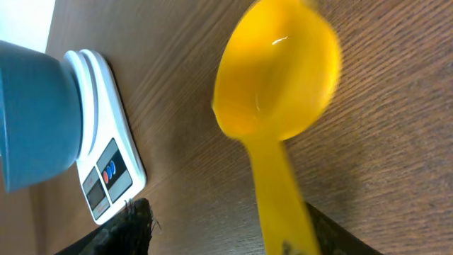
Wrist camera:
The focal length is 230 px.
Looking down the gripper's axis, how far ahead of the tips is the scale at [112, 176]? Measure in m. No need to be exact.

0.14 metres

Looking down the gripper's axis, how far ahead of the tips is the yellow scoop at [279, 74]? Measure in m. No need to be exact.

0.05 metres

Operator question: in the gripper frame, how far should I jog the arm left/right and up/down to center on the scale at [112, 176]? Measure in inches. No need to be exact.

5 inches to the left, then 3 inches down

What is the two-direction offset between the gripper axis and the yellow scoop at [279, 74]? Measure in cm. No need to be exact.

3 centimetres to the right, then 5 centimetres up

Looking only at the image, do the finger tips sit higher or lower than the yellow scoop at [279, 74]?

lower

